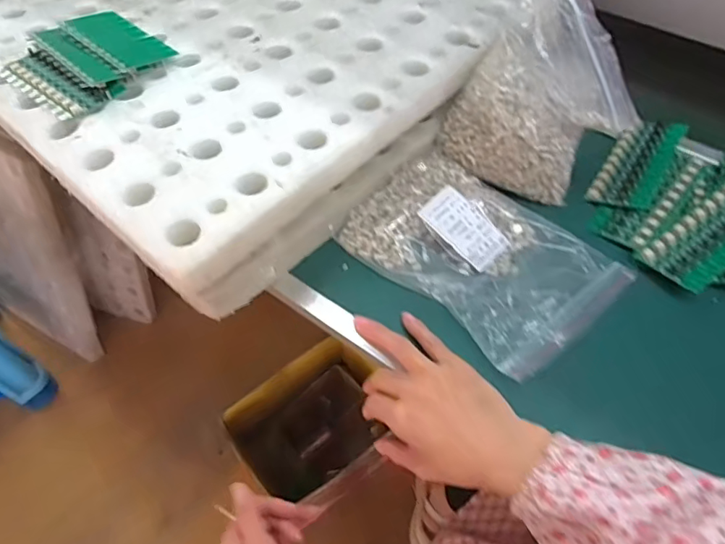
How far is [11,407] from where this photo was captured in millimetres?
1248

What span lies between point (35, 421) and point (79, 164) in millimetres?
1085

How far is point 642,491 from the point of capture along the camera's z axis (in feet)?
0.964

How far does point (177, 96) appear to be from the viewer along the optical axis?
503mm

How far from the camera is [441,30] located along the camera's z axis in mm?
564

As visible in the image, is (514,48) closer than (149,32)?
Yes

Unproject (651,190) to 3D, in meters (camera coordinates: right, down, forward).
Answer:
(0.291, -0.082, 0.532)

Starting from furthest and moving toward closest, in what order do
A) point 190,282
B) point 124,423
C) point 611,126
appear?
1. point 124,423
2. point 611,126
3. point 190,282

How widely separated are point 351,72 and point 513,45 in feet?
0.512

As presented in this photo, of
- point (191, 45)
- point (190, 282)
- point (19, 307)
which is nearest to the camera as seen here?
point (190, 282)

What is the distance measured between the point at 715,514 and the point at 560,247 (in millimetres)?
263

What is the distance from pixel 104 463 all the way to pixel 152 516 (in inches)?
5.99

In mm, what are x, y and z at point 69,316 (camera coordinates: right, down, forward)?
(-688, 105, 1240)

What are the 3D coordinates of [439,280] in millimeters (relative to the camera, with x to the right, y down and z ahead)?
(69, 7, 473)

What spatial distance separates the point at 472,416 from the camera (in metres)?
0.379

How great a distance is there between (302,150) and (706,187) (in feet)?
1.344

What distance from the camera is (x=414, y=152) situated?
55.2 cm

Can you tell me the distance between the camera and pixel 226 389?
3.856 feet

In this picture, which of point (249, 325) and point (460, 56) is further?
point (249, 325)

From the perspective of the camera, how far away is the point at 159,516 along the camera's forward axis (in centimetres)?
105.7

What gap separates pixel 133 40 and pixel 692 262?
589 millimetres

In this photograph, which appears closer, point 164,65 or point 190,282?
point 190,282

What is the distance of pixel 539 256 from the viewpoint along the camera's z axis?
0.496 meters
